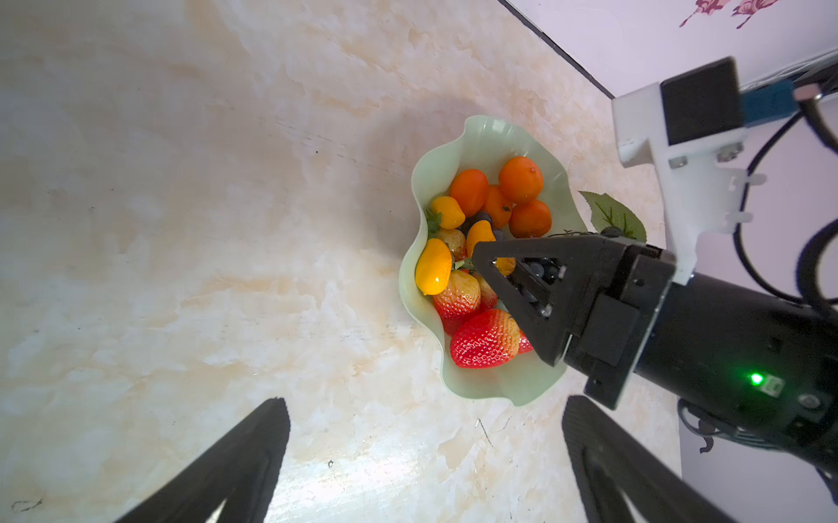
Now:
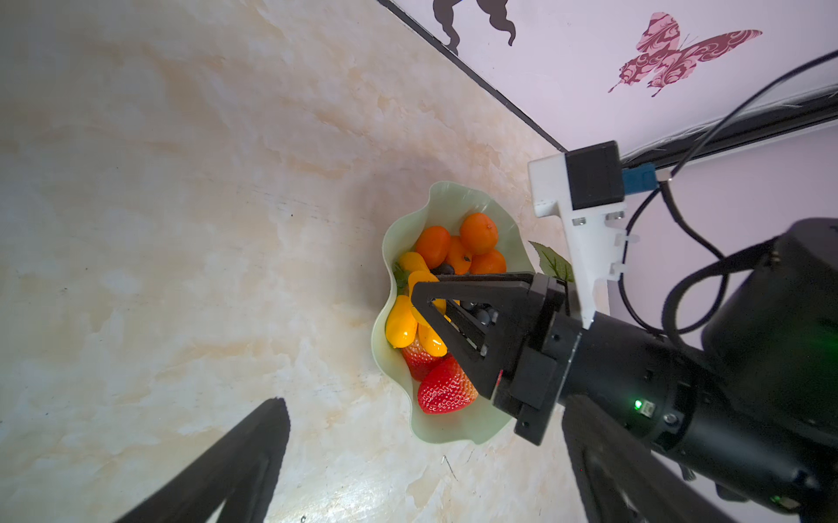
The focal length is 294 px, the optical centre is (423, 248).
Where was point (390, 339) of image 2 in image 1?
[420, 285]
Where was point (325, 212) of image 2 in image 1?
[352, 151]
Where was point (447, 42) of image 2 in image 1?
out of view
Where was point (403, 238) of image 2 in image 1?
[436, 179]
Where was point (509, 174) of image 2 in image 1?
[556, 126]
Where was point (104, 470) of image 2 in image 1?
[135, 389]
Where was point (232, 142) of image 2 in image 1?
[254, 70]
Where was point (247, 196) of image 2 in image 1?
[270, 128]
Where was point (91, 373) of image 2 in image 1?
[119, 293]
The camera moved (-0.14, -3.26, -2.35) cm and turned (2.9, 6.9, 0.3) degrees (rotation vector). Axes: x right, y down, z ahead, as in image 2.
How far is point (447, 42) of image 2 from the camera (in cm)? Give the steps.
In image 1: out of view, so can't triangulate
Estimated depth ≈ 43.3 cm
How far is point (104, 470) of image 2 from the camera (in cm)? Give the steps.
In image 1: (135, 389)
Lens distortion: small, but non-square pixels can throw off triangulation
Estimated depth ≈ 15.9 cm
